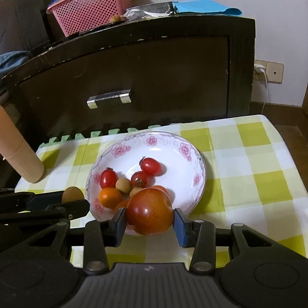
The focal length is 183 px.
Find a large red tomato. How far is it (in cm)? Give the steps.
Position in the image: (150, 211)
Opposite edges: (145, 188), (153, 235)
Size in pixels = sqrt((153 - 145)^2 + (235 - 188)^2) = 48 px
Physical size ≈ 3.7 cm
Depth = focal length * physical size / size in pixels = 183 * 3.7 / 48 = 14.1 cm
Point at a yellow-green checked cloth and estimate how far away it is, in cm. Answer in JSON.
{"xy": [257, 171], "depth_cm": 25.9}
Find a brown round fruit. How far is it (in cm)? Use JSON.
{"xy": [72, 194], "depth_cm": 18.7}
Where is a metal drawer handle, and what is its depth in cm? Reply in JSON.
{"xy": [109, 98], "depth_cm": 32.5}
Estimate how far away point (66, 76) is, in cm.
30.9
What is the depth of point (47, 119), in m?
0.403
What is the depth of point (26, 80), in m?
0.312
